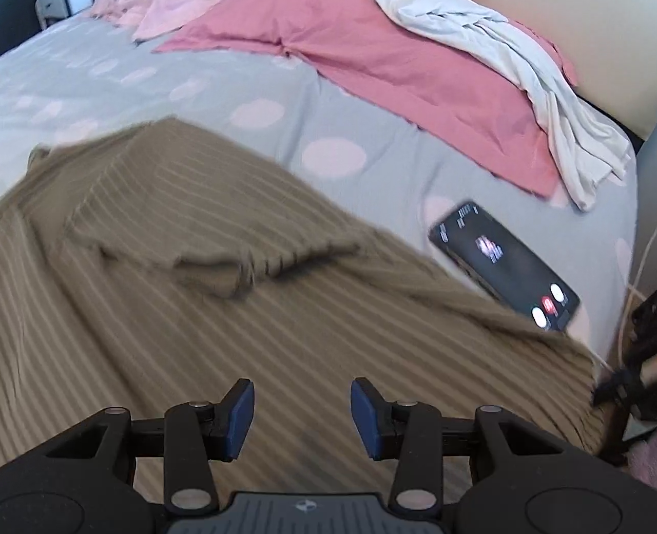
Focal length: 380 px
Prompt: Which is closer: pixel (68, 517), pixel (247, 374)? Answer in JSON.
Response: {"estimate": "pixel (68, 517)"}

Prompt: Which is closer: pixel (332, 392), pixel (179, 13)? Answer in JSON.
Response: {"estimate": "pixel (332, 392)"}

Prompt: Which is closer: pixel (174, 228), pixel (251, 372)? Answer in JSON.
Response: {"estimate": "pixel (251, 372)"}

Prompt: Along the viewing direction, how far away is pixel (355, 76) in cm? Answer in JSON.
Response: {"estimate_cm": 49.2}

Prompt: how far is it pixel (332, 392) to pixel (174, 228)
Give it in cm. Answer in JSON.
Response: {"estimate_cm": 18.9}

